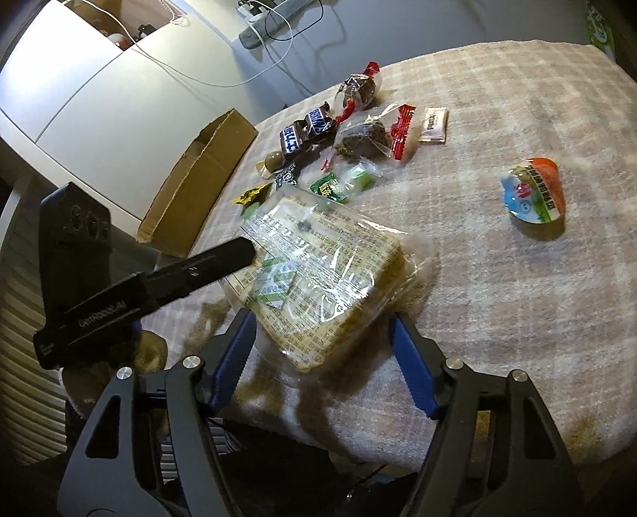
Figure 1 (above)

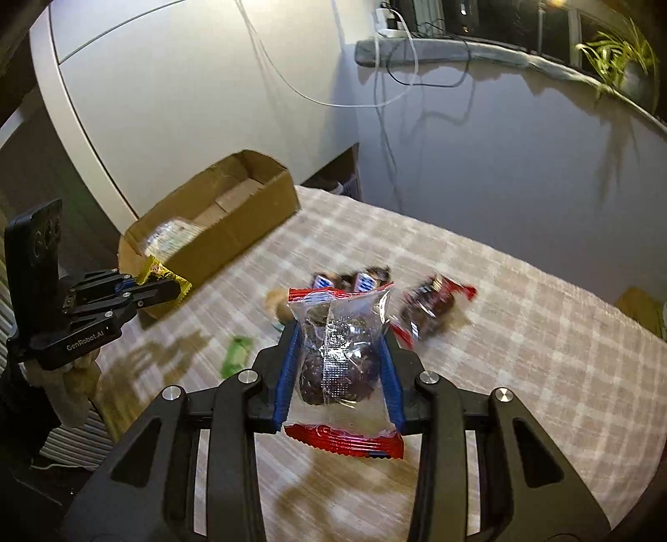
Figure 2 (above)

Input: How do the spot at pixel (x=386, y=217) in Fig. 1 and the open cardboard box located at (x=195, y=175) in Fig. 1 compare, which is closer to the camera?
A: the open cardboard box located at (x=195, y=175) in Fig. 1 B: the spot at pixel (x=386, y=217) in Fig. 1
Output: B
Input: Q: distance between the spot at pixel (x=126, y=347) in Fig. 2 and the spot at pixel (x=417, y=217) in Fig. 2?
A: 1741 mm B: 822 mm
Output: B
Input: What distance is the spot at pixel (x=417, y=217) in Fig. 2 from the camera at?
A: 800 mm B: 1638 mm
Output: A
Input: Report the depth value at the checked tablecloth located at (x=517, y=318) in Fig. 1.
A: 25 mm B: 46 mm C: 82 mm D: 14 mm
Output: C
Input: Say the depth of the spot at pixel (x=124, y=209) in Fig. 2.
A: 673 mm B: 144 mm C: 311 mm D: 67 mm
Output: C
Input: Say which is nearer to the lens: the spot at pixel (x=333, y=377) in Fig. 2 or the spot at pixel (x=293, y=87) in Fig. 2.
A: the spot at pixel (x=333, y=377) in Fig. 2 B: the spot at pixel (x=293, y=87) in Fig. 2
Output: A
